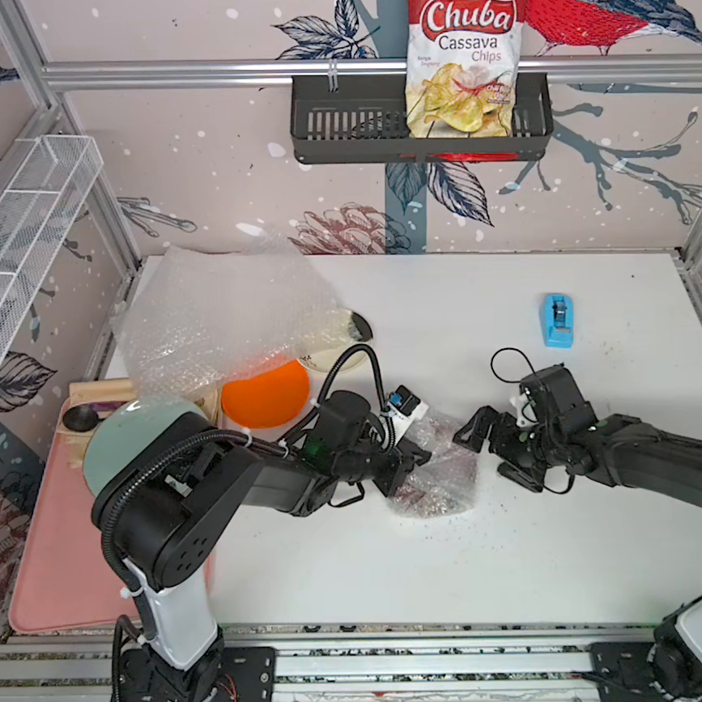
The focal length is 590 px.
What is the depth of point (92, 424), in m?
0.97
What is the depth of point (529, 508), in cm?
89.2
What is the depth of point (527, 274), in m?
1.21
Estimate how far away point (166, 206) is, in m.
1.18
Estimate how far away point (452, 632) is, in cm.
80.3
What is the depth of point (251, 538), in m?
0.87
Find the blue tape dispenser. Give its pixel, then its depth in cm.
(559, 316), 108.0 cm
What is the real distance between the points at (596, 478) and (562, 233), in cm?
66.6
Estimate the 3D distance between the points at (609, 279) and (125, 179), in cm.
96.8
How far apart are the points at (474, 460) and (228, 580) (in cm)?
40.2
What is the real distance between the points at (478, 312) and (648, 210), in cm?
42.0
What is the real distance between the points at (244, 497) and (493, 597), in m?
0.48
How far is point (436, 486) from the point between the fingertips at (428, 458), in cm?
6.3
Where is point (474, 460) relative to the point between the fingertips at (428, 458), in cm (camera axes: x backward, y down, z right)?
-1.1, 0.5, 7.3
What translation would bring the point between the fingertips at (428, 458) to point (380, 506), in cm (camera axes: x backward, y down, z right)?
1.6, 6.9, -7.5
